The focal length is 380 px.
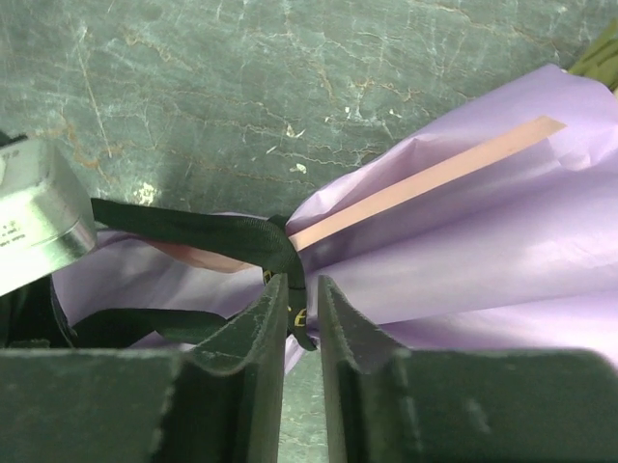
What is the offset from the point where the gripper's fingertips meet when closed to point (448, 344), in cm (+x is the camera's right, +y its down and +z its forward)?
(7.3, 3.6, 4.0)

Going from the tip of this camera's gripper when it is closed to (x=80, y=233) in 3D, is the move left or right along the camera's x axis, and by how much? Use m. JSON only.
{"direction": "left", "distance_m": 0.063}

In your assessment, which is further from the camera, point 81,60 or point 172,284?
point 81,60

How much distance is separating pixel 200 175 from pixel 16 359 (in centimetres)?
22.3

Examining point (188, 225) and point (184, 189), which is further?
point (184, 189)

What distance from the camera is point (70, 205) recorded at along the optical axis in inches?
4.10

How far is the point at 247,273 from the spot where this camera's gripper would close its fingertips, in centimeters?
6.3

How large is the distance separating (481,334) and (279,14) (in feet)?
0.758

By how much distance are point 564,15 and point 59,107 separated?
0.357m

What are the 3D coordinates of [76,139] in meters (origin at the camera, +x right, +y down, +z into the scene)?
(-0.146, -0.059, 0.237)

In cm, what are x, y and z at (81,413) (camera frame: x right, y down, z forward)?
(-1.9, 1.5, 3.1)

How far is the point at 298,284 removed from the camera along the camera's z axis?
0.587 ft

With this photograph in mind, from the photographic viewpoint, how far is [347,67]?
256mm

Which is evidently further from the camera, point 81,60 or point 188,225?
point 81,60

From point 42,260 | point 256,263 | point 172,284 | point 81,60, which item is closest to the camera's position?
point 42,260

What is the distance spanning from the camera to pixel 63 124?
9.27 inches

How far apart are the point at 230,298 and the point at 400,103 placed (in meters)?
0.174

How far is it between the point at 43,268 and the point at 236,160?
0.157m

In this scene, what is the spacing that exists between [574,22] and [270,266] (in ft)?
0.955

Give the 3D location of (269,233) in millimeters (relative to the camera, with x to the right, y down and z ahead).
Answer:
(-17, 1, 176)

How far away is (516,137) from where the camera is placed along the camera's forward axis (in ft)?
0.457

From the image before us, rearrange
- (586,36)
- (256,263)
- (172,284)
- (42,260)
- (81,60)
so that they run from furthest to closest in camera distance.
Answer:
(586,36)
(81,60)
(172,284)
(256,263)
(42,260)

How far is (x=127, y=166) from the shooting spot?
0.792 feet

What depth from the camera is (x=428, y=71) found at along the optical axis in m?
0.264

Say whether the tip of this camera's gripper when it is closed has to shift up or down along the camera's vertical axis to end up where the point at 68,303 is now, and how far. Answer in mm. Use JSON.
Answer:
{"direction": "down", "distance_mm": 21}

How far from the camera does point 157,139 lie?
0.243 metres

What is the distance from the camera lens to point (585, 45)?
27.8 centimetres
